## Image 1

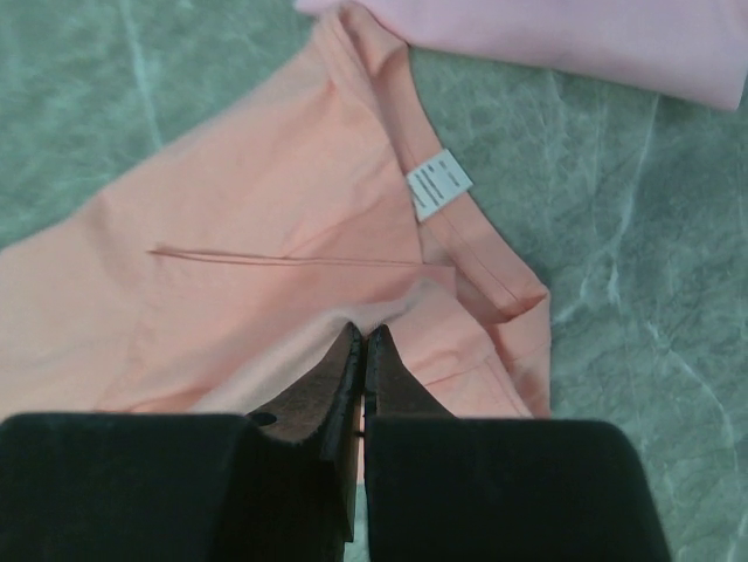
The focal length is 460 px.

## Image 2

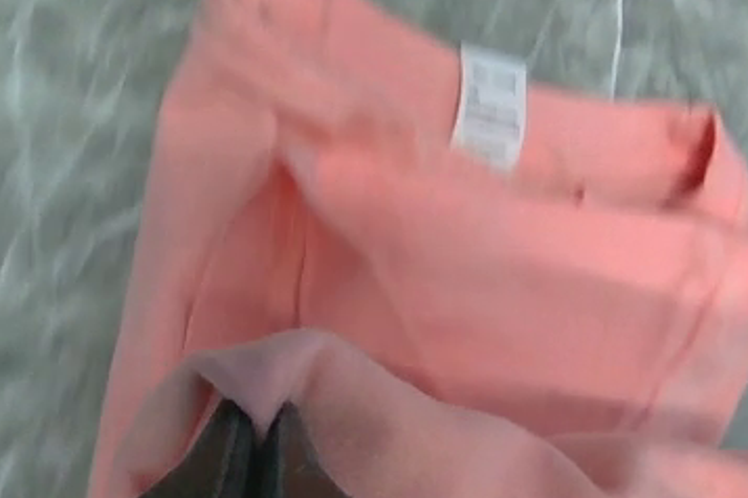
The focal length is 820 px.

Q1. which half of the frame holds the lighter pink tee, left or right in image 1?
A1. Left

